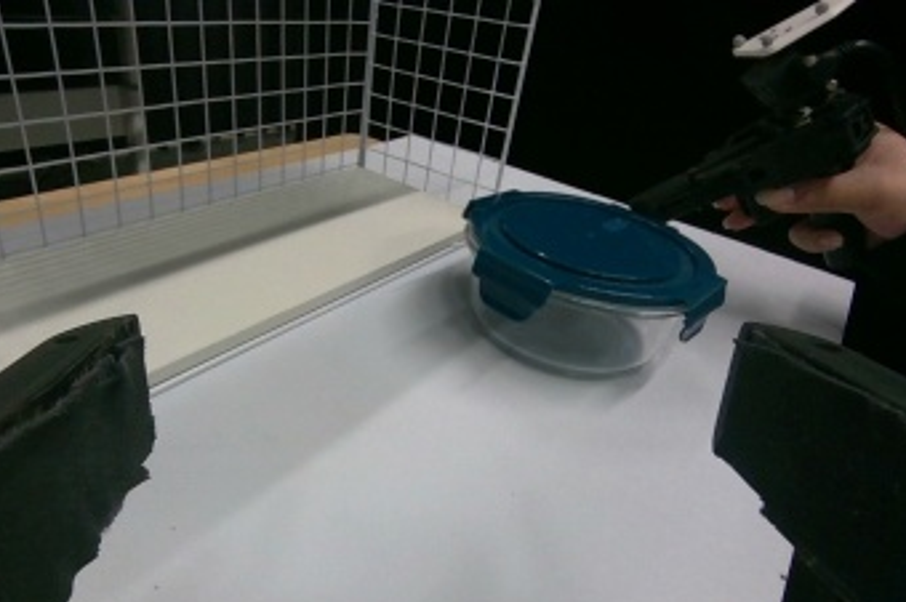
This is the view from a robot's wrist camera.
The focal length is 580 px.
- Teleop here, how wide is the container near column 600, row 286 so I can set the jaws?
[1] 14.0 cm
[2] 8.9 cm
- [1]
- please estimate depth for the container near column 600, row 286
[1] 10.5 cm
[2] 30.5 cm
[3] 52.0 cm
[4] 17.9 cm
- [2]
